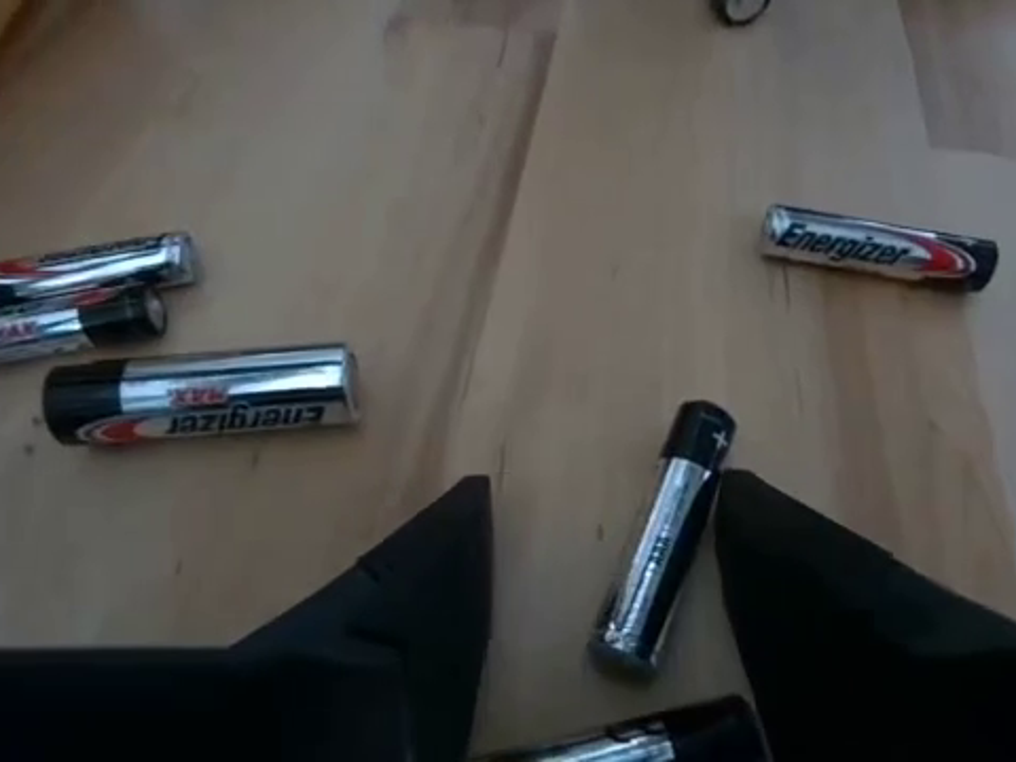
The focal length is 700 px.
Guess the length of the dark battery located at 638,610. Report lengths in cm.
around 4.5cm
